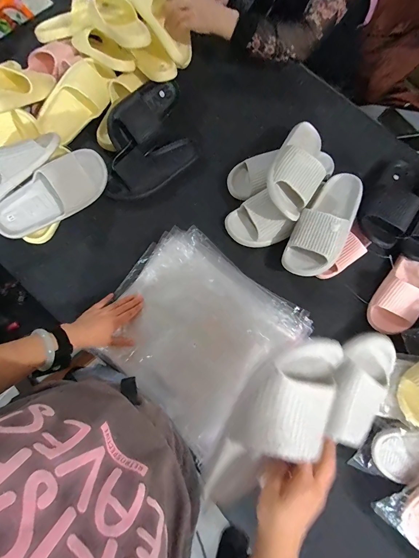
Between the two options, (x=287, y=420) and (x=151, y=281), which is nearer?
(x=287, y=420)

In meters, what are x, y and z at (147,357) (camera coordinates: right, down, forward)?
(-0.132, 0.167, 0.591)

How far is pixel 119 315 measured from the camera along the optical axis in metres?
0.598

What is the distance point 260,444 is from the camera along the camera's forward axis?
0.310 metres

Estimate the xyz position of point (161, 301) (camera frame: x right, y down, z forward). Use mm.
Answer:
(-110, 52, 640)

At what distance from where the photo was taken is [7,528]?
0.581ft

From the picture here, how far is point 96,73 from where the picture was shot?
0.701 metres

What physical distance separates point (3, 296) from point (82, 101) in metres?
0.740

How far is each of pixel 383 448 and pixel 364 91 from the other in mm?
1309

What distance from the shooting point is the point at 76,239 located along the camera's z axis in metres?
0.694

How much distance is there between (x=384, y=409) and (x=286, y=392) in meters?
0.361

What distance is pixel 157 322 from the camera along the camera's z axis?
632 mm

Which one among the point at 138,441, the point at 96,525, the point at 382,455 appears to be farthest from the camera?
the point at 382,455

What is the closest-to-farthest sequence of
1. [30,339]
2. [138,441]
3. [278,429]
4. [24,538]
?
1. [24,538]
2. [278,429]
3. [138,441]
4. [30,339]

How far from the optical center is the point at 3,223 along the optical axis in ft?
2.004

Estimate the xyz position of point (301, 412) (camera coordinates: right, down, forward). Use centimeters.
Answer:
(10.5, 15.1, 31.7)

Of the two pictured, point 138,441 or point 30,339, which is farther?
point 30,339

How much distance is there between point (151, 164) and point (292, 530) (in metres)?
0.738

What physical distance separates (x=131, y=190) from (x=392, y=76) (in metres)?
1.149

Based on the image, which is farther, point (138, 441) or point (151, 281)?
point (151, 281)

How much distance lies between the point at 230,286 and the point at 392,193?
17.88 inches

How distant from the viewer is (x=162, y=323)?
2.073ft

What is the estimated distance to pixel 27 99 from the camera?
0.655 meters
